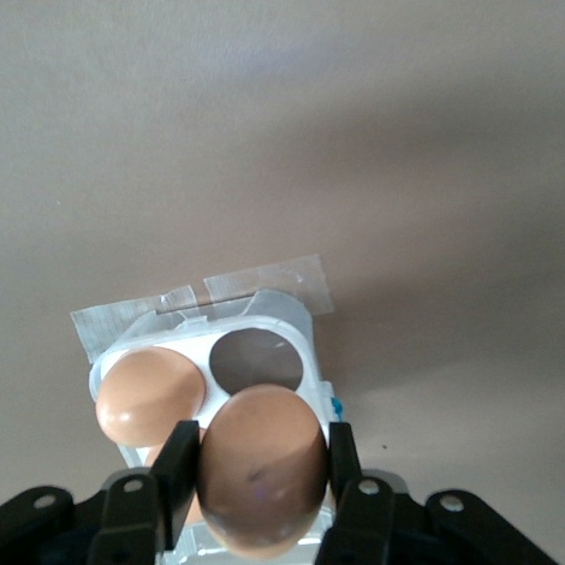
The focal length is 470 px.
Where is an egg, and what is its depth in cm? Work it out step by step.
Position in the image: (153, 390)
Edge pixels: (108, 436), (185, 359)
Span in pixels = √((185 - 108)² + (436 - 359)²) = 109 px
Real span ≈ 4.4 cm
Depth = focal length × real span / span in pixels = 470 × 4.4 / 109 = 19.0 cm
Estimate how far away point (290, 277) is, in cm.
22.2
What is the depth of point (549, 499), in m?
0.260
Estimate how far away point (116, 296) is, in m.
0.233
